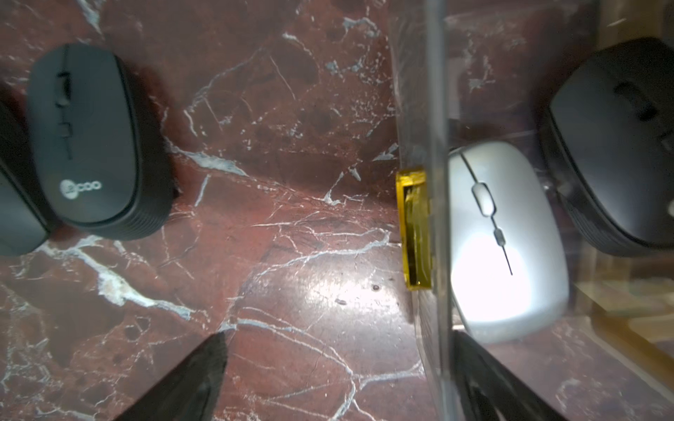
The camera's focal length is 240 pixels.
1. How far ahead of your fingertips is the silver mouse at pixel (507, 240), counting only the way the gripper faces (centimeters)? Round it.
3 cm or so.
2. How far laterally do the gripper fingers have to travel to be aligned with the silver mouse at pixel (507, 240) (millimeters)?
79 mm to the right, roughly.
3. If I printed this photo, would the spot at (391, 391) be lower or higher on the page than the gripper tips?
The spot at (391, 391) is lower in the photo.
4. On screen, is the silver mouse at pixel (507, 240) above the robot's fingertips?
Yes.
